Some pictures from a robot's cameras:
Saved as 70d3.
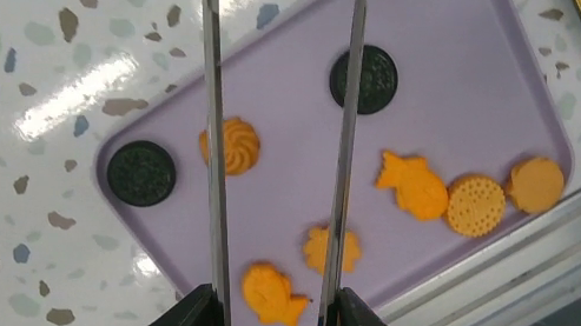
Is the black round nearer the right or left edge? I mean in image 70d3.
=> left
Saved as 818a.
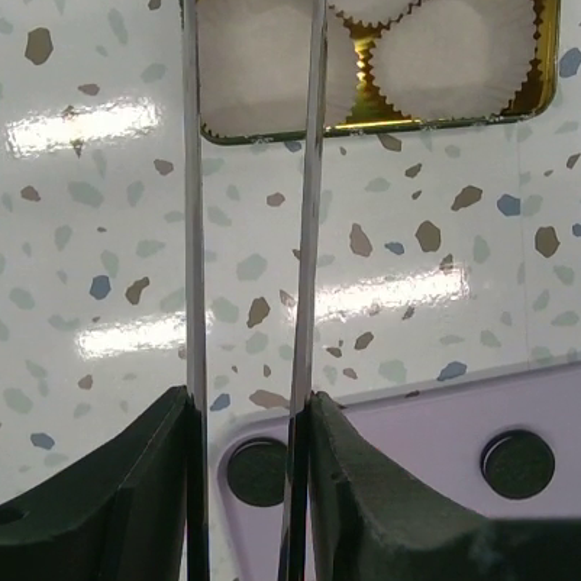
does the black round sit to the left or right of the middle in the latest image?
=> right
